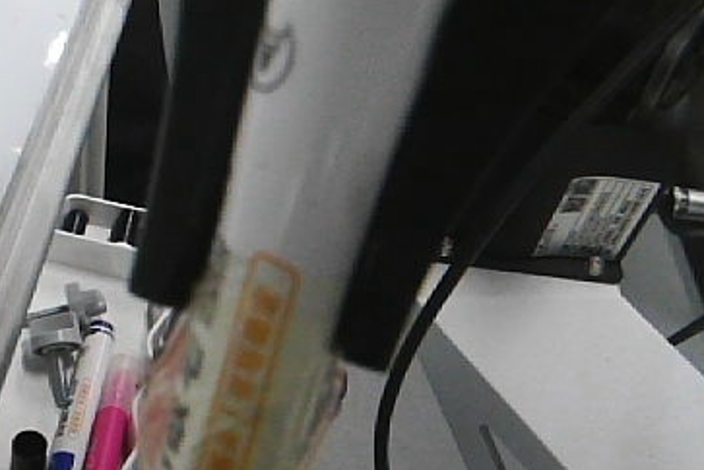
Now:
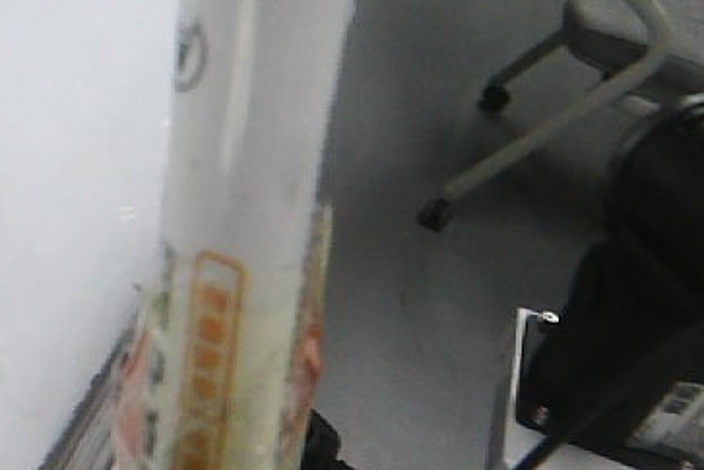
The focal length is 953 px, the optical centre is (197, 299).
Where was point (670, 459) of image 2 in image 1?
[578, 258]
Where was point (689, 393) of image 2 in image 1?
[585, 187]
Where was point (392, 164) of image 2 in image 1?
hidden
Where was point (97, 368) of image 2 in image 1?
out of view
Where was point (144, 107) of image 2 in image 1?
out of view
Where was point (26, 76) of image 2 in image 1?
out of view
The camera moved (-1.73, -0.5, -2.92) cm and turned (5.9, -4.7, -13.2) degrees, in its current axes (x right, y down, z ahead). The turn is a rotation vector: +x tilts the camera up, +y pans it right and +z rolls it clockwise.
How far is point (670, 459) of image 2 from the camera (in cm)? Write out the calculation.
Same point in image 1: (578, 258)
Lens distortion: small
Corrected for the turn = (578, 258) rotated by (-5.9, 4.7, 13.2) degrees = (662, 457)
Disparity in x = 662 - 670 = -8 px, too small to triangulate
Depth by eye: about 46.3 cm
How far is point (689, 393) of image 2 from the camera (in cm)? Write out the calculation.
Same point in image 1: (585, 187)
Lens distortion: small
Corrected for the turn = (585, 187) rotated by (-5.9, 4.7, 13.2) degrees = (683, 386)
Disparity in y = 386 - 393 = -7 px, too small to triangulate
Depth by eye: about 42.5 cm
